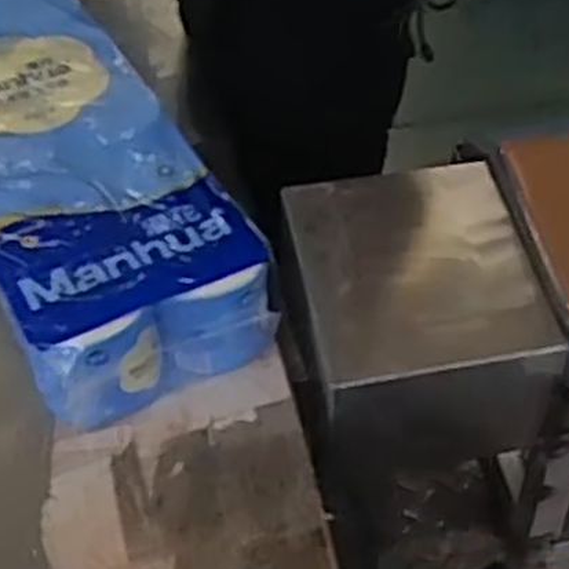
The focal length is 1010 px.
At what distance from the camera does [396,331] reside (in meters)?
0.85

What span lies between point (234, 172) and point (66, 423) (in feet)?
1.65

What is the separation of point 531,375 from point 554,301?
0.229 ft

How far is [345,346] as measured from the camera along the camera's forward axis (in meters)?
0.83

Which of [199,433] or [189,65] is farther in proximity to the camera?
[189,65]

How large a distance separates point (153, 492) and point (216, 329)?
14.4cm

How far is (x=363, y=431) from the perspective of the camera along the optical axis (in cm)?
90.5

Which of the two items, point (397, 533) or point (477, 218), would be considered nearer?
point (477, 218)

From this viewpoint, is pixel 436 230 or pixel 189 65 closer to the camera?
pixel 436 230

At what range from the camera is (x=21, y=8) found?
1098mm

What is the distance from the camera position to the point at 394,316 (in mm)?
865

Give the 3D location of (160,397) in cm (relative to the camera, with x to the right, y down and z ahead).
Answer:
(-10.5, 9.7, 87.1)

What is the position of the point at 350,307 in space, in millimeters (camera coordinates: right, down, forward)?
(58, 21, 869)

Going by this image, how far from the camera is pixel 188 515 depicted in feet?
2.65

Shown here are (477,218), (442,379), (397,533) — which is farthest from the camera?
(397,533)

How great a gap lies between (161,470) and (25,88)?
40.8cm

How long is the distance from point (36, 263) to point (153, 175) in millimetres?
149

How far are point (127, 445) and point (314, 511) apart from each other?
0.17 m

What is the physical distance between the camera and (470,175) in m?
0.95

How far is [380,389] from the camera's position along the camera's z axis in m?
0.82

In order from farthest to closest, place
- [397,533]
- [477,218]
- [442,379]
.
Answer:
[397,533] → [477,218] → [442,379]

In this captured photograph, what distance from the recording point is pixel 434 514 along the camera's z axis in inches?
45.27

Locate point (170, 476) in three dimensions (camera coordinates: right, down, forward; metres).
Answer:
(-0.093, 0.157, 0.832)
